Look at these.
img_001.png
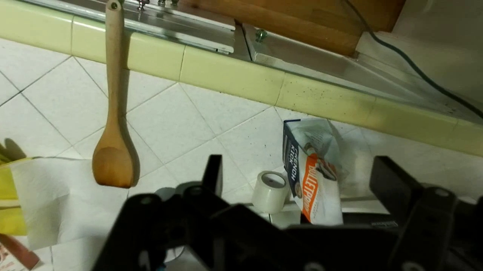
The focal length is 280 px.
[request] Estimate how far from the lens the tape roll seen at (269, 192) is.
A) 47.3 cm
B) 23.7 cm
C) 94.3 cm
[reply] A
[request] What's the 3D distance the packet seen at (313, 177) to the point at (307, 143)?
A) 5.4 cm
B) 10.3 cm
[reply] A
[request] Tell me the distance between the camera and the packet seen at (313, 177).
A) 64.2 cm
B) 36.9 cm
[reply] B
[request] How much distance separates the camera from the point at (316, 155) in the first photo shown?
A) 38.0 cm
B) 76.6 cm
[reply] A
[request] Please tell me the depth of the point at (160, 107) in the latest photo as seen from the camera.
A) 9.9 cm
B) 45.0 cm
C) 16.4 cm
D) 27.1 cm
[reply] B
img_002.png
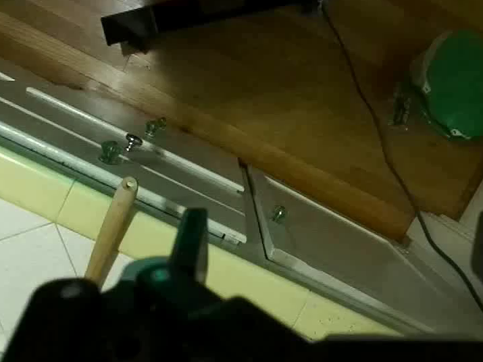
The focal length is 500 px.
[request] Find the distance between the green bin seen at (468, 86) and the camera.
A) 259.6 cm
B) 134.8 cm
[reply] B
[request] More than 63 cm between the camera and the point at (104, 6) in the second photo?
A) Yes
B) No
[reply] A
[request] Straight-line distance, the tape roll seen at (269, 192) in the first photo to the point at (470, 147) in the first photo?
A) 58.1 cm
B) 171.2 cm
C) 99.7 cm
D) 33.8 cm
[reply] D
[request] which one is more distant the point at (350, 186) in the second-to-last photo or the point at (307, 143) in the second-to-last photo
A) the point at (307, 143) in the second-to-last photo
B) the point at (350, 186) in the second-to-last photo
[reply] B
